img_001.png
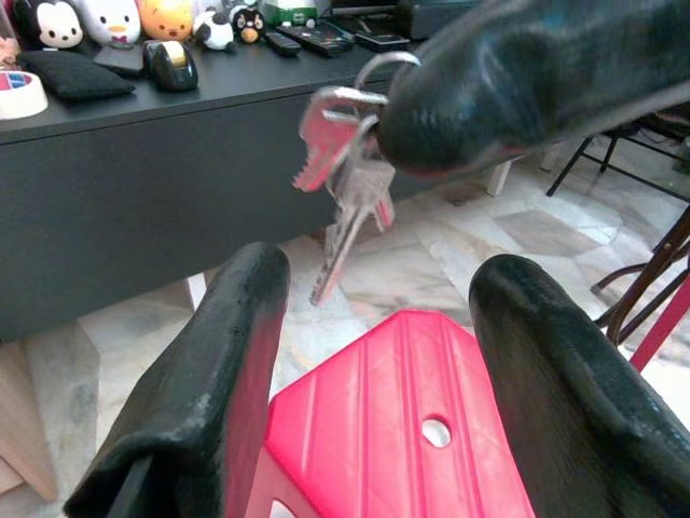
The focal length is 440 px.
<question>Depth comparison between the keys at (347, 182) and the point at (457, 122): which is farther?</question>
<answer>the keys at (347, 182)</answer>
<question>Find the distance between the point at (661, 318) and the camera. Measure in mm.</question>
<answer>545 millimeters</answer>
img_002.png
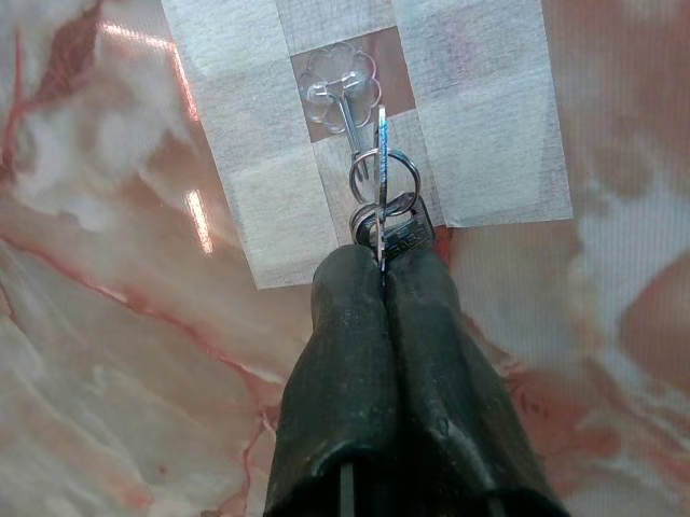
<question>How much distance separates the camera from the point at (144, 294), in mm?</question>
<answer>172 millimeters</answer>
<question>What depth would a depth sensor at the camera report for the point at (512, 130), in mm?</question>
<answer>118 millimeters</answer>
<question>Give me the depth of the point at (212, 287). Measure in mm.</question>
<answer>162 millimeters</answer>
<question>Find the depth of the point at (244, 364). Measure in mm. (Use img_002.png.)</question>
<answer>173 millimeters</answer>
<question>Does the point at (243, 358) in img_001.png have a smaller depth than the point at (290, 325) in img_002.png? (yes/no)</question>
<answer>yes</answer>
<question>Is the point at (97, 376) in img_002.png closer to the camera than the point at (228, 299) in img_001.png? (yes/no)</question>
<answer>no</answer>
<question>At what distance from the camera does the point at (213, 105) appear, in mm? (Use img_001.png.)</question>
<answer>688 millimeters</answer>
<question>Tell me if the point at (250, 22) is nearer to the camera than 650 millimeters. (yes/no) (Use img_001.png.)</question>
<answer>no</answer>
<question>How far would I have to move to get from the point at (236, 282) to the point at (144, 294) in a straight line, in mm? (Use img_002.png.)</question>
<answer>44 millimeters</answer>
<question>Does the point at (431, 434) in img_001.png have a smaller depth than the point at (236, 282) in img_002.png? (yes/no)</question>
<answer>no</answer>
